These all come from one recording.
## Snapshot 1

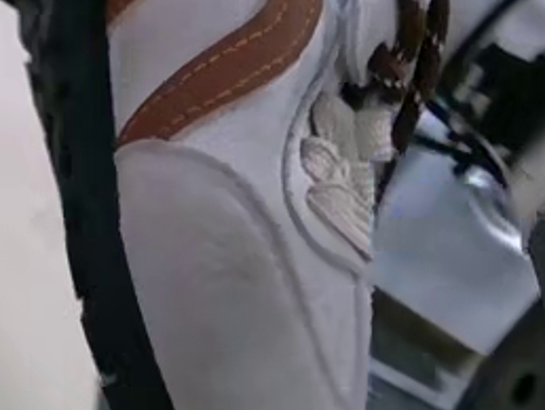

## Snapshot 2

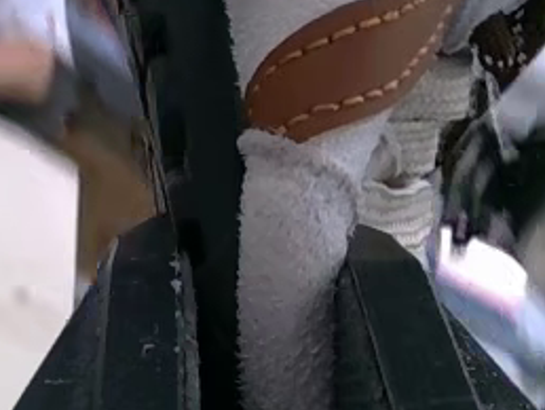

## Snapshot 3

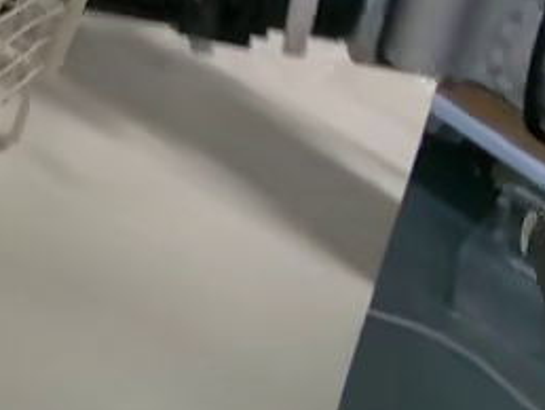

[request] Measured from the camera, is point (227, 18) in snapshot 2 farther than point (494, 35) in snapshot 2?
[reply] nope
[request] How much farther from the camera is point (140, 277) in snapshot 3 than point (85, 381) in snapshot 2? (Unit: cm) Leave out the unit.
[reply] 23.0
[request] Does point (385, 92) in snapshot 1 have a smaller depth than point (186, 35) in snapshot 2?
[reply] nope
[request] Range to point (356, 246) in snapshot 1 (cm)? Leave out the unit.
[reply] 11.1
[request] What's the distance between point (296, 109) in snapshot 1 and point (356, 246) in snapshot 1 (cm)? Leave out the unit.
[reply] 1.9
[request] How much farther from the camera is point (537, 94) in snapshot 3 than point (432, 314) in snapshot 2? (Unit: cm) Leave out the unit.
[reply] 27.2
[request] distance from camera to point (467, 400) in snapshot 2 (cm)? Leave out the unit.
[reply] 6.6
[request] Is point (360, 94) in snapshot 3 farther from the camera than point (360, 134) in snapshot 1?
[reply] yep
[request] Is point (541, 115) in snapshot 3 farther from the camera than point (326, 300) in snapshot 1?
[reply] yep
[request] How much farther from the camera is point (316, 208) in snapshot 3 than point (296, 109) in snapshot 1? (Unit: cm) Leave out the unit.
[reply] 26.5
